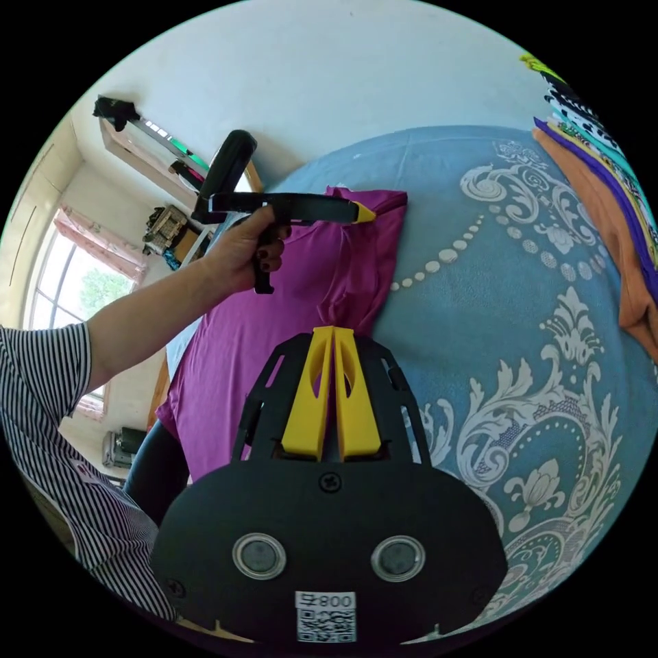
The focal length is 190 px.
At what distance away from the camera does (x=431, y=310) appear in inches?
9.56

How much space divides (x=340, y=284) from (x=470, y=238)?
0.804ft

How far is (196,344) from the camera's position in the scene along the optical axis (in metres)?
0.704

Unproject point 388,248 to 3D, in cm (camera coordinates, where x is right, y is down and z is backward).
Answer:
(10.2, -15.4, -31.7)

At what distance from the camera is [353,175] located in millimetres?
516

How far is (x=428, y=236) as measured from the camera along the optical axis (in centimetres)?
28.7

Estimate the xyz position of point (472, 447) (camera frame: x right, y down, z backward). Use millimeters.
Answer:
(154, 122, -155)

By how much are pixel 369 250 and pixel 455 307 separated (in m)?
0.191

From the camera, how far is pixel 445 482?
1.68 inches

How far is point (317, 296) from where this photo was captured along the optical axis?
14.97 inches

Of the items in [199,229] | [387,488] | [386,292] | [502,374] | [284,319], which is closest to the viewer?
[387,488]

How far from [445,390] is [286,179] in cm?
129.8

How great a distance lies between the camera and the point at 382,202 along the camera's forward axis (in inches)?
14.06

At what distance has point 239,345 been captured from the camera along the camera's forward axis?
1.578ft

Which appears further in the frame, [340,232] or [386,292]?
[340,232]

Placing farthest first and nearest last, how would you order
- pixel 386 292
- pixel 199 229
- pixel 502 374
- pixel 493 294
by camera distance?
1. pixel 199 229
2. pixel 386 292
3. pixel 493 294
4. pixel 502 374

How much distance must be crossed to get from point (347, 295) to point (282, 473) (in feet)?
0.939

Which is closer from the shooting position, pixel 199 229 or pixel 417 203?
pixel 417 203

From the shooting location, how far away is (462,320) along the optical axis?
21.3 centimetres

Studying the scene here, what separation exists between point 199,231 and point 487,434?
13.957ft

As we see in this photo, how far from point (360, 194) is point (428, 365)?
16.80 inches

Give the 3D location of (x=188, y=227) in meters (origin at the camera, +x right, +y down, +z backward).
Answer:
(-2.576, -1.919, -2.580)

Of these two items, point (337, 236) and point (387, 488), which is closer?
point (387, 488)
